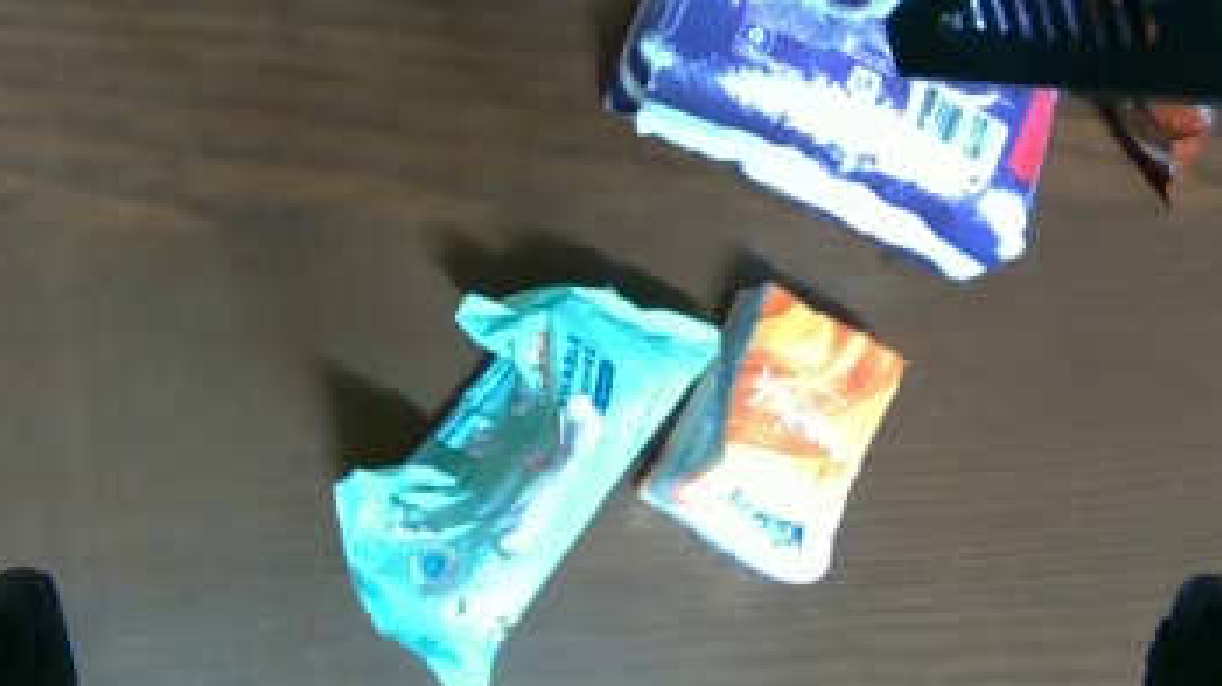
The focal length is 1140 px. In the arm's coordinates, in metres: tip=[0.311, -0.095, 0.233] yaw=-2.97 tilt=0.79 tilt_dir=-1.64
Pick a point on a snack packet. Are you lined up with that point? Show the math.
Snack packet: at (754, 474)
Going straight down, the gripper lands at: (409, 603)
Offset right in the image ≈ 0.093 m
Offset up in the image ≈ 0.036 m
Image right, in the arm's axes = (cos(yaw), sin(yaw)) = (cos(-2.97), sin(-2.97)) = (-0.985, -0.171)
Image up, in the arm's axes = (-sin(yaw), cos(yaw)) = (0.171, -0.985)
Move = offset right × image right + offset up × image up = 0.093 × (-0.985, -0.171) + 0.036 × (0.171, -0.985) = (-0.085, -0.051) m
New position = tip + move = (0.311, -0.095) + (-0.085, -0.051) = (0.226, -0.146) m
Distance to move = √((-0.085)² + (-0.051)²) = 0.099 m
Lined up (within 0.02 m)? 0.099 ≥ 0.02, so no
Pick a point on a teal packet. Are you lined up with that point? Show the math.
Teal packet: at (460, 519)
Going straight down, the gripper lands at: (409, 603)
Offset right in the image ≈ 0.012 m
Offset up in the image ≈ 0.021 m
Image right, in the arm's axes = (cos(yaw), sin(yaw)) = (cos(-2.97), sin(-2.97)) = (-0.985, -0.171)
Image up, in the arm's axes = (-sin(yaw), cos(yaw)) = (0.171, -0.985)
Move = offset right × image right + offset up × image up = 0.012 × (-0.985, -0.171) + 0.021 × (0.171, -0.985) = (-0.008, -0.023) m
New position = tip + move = (0.311, -0.095) + (-0.008, -0.023) = (0.303, -0.118) m
Distance to move = √((-0.008)² + (-0.023)²) = 0.024 m
Lined up (within 0.02 m)? 0.024 ≥ 0.02, so no
